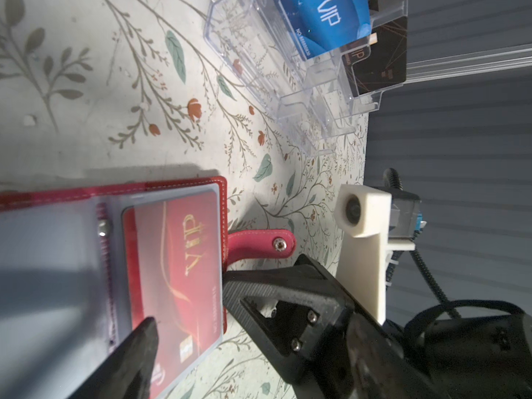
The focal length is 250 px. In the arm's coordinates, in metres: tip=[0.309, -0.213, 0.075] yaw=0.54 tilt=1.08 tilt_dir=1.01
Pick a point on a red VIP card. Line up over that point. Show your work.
Red VIP card: at (172, 229)
Going straight down, the gripper lands at: (174, 299)
Gap right in the image ≈ -0.001 m
Gap up in the image ≈ 0.032 m
Image right, in the arm's axes = (cos(yaw), sin(yaw)) = (cos(0.54), sin(0.54)) = (0.858, 0.514)
Image up, in the arm's axes = (-sin(yaw), cos(yaw)) = (-0.514, 0.858)
Move = gap right * image right + gap up * image up = -0.001 * (0.858, 0.514) + 0.032 * (-0.514, 0.858) = (-0.017, 0.027) m
New position = tip + move = (0.309, -0.213) + (-0.017, 0.027) = (0.292, -0.186) m
Distance to move = sqrt((-0.017)^2 + 0.027^2) = 0.032 m
Lined up before moving (within 0.02 m)? 0.032 >= 0.02, so no
